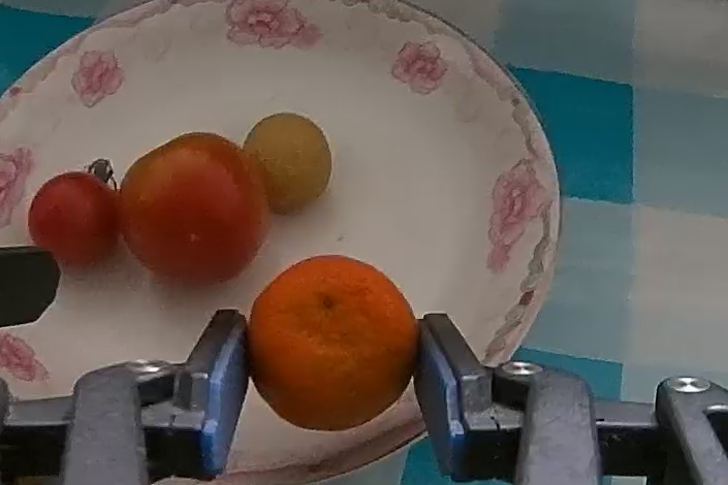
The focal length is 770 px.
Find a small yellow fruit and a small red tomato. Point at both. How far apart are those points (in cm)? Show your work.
Small yellow fruit: at (286, 160), depth ≈ 23.0 cm
Small red tomato: at (74, 219), depth ≈ 21.7 cm
Gap in the image plane ≈ 6.4 cm
Depth gap = 23.0 - 21.7 = 1.3 cm
Distance = √(gap in the image plane² + depth gap²) = √(6.4² + 1.3²) = 6.5 cm
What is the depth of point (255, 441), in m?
0.184
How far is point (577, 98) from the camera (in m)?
0.273
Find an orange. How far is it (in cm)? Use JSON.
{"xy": [331, 342], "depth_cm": 13.1}
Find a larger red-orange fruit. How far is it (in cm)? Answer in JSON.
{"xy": [194, 205], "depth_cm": 20.5}
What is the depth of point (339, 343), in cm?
13.1
